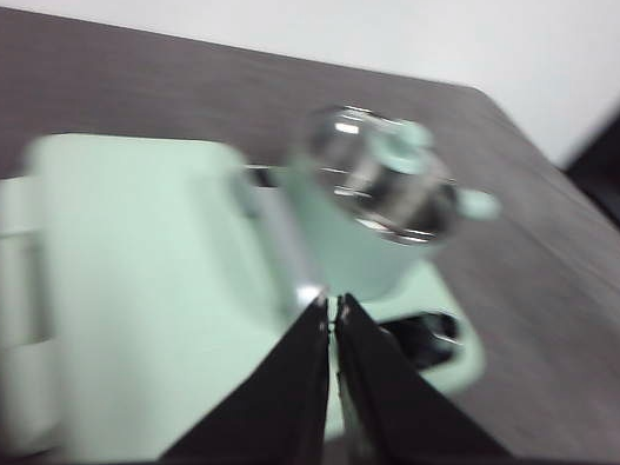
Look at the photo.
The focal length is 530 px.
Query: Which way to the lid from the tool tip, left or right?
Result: That's right.
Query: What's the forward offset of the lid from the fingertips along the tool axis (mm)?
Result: Still 315 mm.
